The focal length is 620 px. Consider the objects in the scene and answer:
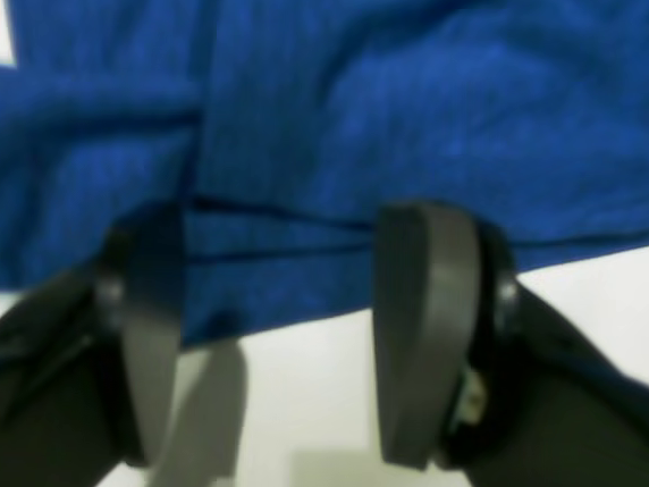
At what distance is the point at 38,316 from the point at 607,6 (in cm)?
22.2

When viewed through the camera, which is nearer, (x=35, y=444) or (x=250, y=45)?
(x=35, y=444)

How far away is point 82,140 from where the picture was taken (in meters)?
0.16

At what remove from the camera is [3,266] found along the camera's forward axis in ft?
0.48

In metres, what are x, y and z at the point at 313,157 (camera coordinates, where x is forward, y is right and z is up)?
(0.176, -0.003, 0.024)

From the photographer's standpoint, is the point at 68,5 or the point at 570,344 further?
the point at 68,5

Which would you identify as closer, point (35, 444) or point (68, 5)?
point (35, 444)

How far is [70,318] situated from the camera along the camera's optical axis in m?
0.09

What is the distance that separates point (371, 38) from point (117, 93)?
7.7 cm

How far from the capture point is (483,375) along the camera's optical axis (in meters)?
0.09

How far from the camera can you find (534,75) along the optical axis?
0.670ft

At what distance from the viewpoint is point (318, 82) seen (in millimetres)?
177

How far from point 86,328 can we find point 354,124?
11.5cm

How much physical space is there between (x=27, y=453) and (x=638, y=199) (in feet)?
0.66

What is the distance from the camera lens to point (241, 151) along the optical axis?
0.547 feet

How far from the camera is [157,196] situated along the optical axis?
16.5cm

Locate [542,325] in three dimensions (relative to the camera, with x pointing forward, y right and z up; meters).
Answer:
(0.089, 0.031, -0.012)

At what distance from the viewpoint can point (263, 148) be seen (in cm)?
17.0

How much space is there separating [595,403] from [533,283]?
0.13m

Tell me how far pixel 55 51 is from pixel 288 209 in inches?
3.02

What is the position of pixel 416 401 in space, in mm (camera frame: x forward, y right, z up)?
(90, 13, -23)
